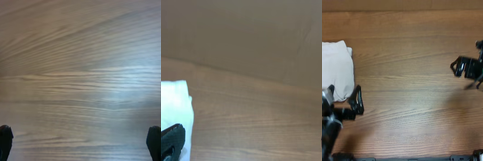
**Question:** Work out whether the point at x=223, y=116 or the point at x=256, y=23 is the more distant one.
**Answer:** point at x=256, y=23

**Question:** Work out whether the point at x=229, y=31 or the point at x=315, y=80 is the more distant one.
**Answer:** point at x=315, y=80

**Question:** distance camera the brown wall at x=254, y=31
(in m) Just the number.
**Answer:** 0.584

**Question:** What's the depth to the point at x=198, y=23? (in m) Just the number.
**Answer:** 0.560

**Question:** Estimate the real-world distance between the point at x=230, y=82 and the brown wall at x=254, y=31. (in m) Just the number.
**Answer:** 0.232

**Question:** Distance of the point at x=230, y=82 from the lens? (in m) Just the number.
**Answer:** 0.633

